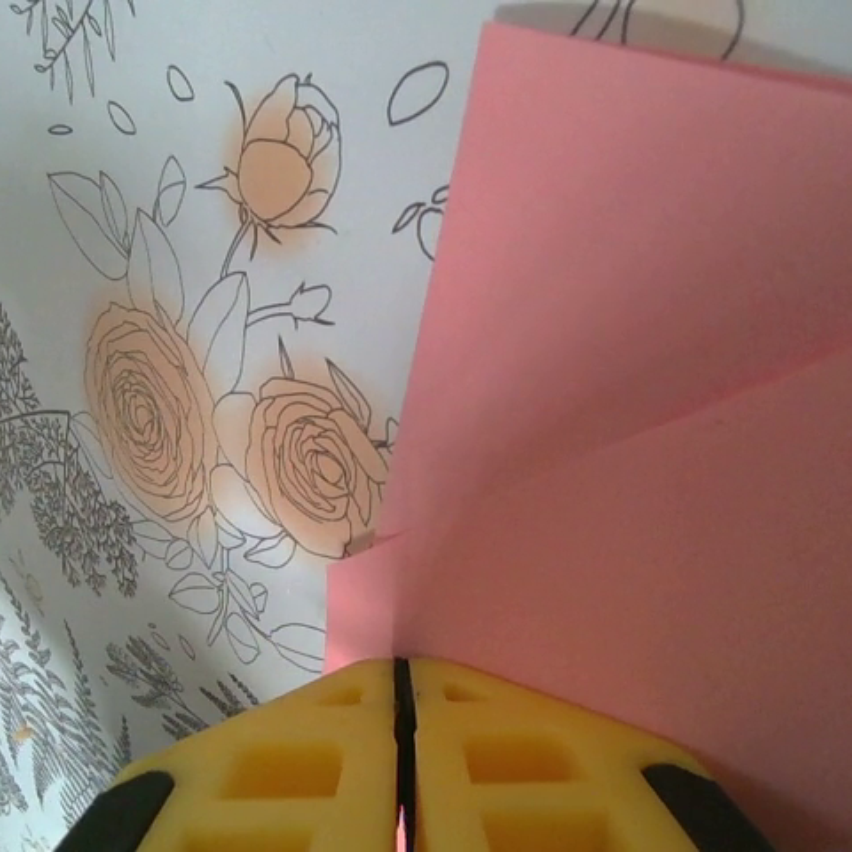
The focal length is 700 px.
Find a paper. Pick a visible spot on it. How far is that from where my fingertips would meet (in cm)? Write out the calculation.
Where the fingertips would meet: pixel (406, 689), depth ≈ 9.3 cm
Paper: pixel (670, 504), depth ≈ 6.3 cm
Forward = object depth - fingertip depth = 6.3 - 9.3 = -3.0 cm
Right of the fingertips ≈ 2.3 cm
Down from the fingertips ≈ -2.8 cm
Straight-line distance = sqrt(forward^2 + right^2 + down^2) = sqrt((-3.0)^2 + 2.3^2 + (-2.8)^2) = 4.7 cm
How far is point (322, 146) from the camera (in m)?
0.079
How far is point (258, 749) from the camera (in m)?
0.069
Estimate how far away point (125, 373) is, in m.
0.120
